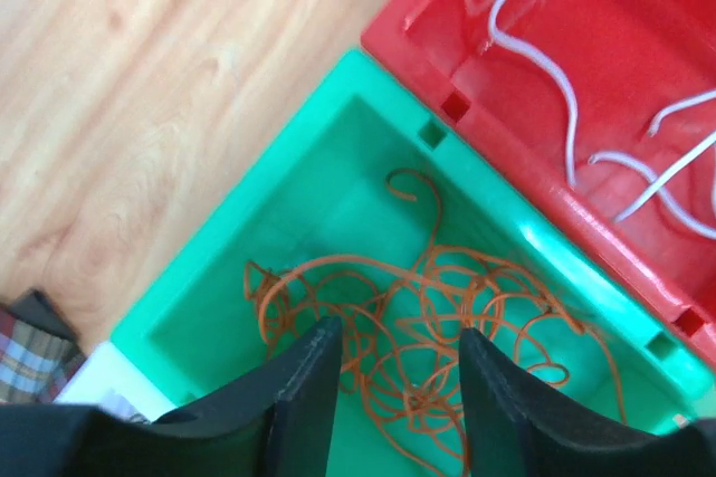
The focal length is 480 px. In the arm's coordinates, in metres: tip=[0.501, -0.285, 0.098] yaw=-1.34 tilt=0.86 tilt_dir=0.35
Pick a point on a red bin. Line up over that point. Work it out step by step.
Red bin: pixel (645, 53)
Going straight down, the gripper lands at: (420, 312)
Offset right in the image ~ 0.092 m
Offset up in the image ~ 0.111 m
Image right, in the arm's axes = (cos(yaw), sin(yaw)) = (cos(-1.34), sin(-1.34)) = (0.229, -0.973)
Image up, in the arm's axes = (-sin(yaw), cos(yaw)) = (0.973, 0.229)
Move = offset right * image right + offset up * image up = 0.092 * (0.229, -0.973) + 0.111 * (0.973, 0.229) = (0.129, -0.064) m
New position = tip + move = (0.501, -0.285) + (0.129, -0.064) = (0.630, -0.349) m
Distance to move = sqrt(0.129**2 + (-0.064)**2) = 0.144 m
Lined up before moving (within 0.02 m)? 0.144 >= 0.02, so no
